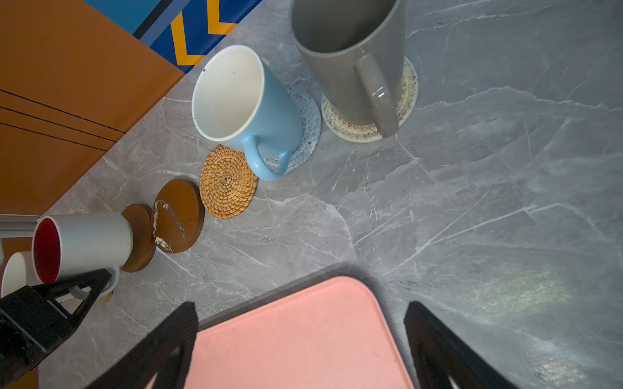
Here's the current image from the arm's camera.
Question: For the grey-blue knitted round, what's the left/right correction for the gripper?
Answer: The TCP must translate sideways to align with the grey-blue knitted round, by 0.4 inches to the right.

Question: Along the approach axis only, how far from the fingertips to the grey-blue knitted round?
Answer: For the fingertips to be even with the grey-blue knitted round, the arm must advance 8.5 inches.

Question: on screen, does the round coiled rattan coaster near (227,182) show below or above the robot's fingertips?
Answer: In the shot, the round coiled rattan coaster near (227,182) is above the robot's fingertips.

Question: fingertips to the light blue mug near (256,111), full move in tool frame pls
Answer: In the end effector's own frame, reaching the light blue mug near (256,111) takes a move of 1.4 inches to the left, 2.4 inches up and 4.9 inches forward.

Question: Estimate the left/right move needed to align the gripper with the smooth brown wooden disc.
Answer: To be in line with the smooth brown wooden disc, the fingertips should slide 10.6 inches to the left.

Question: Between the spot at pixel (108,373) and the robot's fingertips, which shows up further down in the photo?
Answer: The spot at pixel (108,373) is further down in the photo.

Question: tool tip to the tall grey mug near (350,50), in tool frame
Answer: In the tool frame, the tall grey mug near (350,50) is offset from the fingertips by 1.3 inches to the right, 3.9 inches up and 3.9 inches forward.

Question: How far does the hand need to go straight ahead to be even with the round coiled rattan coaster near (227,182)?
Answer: Along the gripper's pointing direction, the round coiled rattan coaster lies ahead of the fingertips by 8.9 inches.

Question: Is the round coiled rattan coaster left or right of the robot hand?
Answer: Relative to my fingers, the round coiled rattan coaster is on my left.

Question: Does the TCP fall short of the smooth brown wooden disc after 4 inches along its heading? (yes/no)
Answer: Yes

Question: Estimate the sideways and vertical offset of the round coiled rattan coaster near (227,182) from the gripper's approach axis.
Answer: To line the gripper up with the round coiled rattan coaster near (227,182) in its own frame, it should move 4.2 inches to the left and 1.9 inches down.

